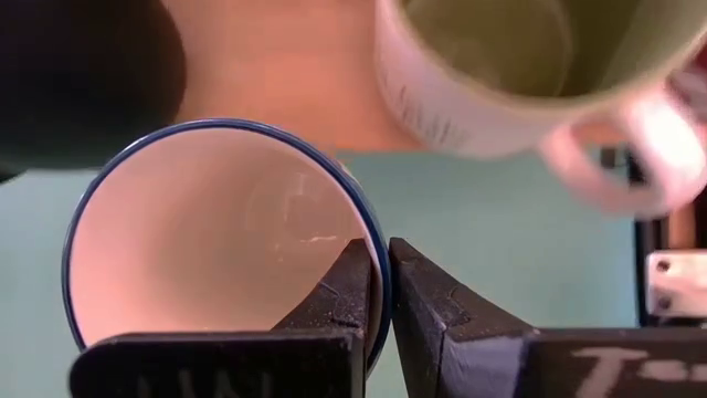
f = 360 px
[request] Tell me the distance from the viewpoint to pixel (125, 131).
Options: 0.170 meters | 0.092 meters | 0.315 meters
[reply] 0.170 meters
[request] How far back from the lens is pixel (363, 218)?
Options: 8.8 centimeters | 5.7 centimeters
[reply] 8.8 centimeters
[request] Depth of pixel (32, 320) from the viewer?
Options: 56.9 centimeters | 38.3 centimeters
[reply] 38.3 centimeters
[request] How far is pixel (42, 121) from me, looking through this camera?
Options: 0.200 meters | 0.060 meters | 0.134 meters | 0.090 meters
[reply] 0.134 meters
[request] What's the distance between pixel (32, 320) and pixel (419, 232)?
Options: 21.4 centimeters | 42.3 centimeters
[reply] 42.3 centimeters
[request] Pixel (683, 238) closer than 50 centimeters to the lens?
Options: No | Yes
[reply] Yes
